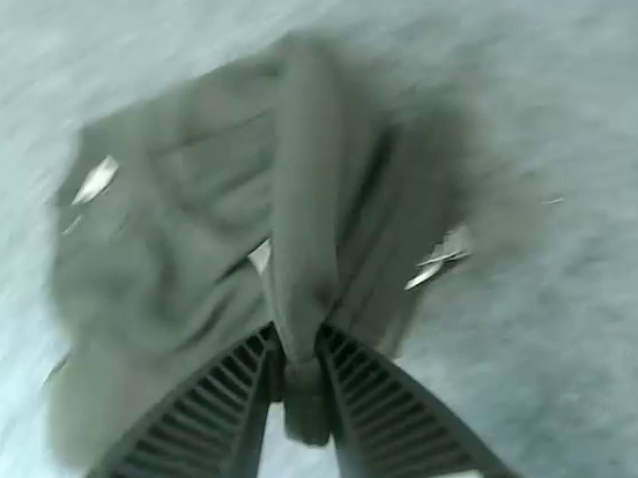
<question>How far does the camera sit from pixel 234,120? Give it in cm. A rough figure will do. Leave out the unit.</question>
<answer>28</answer>
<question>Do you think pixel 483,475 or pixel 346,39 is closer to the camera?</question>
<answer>pixel 483,475</answer>
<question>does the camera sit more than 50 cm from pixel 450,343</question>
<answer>No.</answer>
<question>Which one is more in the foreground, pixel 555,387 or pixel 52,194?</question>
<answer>pixel 555,387</answer>
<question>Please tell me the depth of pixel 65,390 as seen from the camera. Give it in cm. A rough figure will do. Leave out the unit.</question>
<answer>29</answer>
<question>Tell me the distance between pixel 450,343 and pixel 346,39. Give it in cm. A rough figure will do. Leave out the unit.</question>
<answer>18</answer>
